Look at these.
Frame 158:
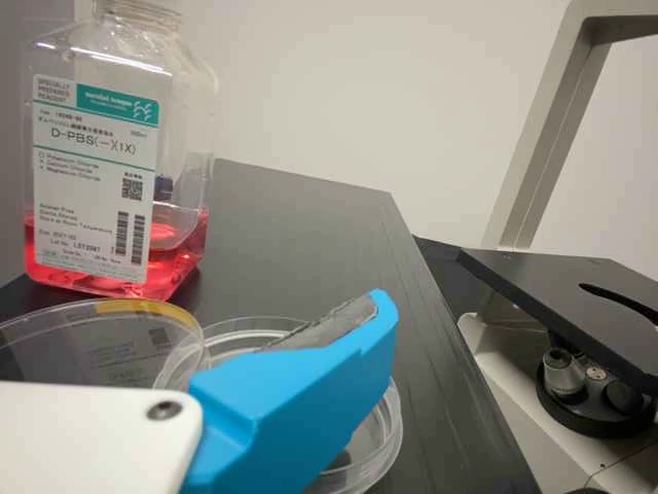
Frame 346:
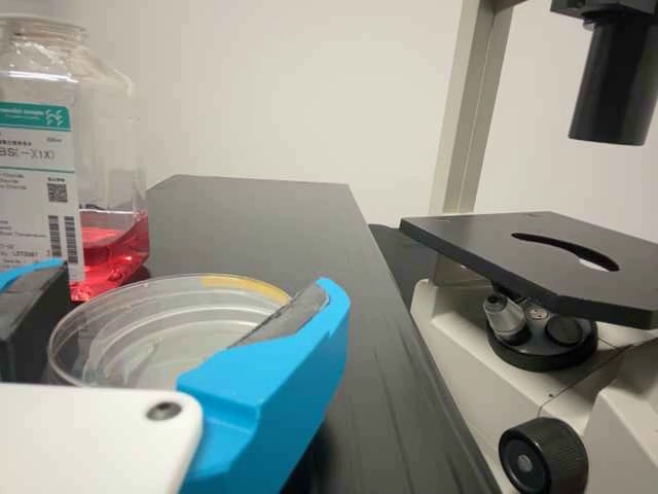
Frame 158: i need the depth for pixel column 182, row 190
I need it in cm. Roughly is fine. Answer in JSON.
{"answer_cm": 22}
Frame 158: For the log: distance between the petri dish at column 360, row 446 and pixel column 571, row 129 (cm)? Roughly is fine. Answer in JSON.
{"answer_cm": 33}
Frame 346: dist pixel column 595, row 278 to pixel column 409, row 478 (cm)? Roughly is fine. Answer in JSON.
{"answer_cm": 19}
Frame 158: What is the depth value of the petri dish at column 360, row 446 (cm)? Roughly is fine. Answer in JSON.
{"answer_cm": 17}
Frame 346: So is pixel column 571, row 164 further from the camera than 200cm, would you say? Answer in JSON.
{"answer": false}
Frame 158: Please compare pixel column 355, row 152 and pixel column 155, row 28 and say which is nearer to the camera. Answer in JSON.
{"answer": "pixel column 155, row 28"}
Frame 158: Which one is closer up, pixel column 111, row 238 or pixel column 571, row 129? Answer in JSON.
{"answer": "pixel column 111, row 238"}
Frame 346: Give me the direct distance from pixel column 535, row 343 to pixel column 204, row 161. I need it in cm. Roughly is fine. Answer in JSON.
{"answer_cm": 85}
